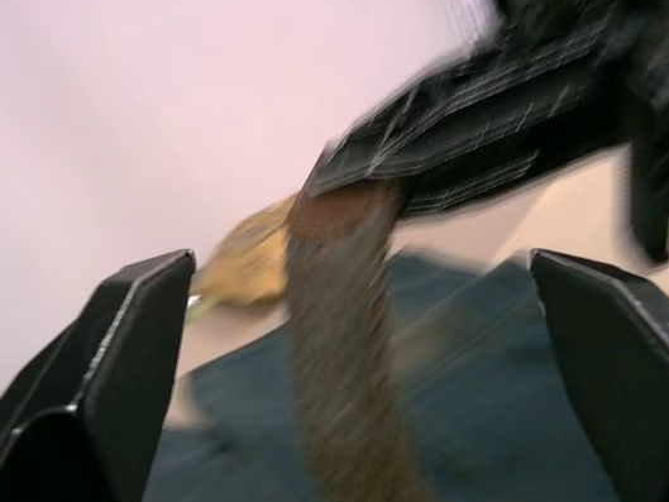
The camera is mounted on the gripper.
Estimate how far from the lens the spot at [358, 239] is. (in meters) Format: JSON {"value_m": 0.110}
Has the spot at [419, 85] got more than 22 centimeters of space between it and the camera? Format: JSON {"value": false}
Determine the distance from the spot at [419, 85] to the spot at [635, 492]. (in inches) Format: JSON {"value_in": 3.4}
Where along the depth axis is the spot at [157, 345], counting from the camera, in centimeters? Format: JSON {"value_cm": 7.9}
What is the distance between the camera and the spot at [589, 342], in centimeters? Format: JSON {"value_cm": 8.5}
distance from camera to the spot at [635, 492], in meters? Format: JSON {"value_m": 0.073}
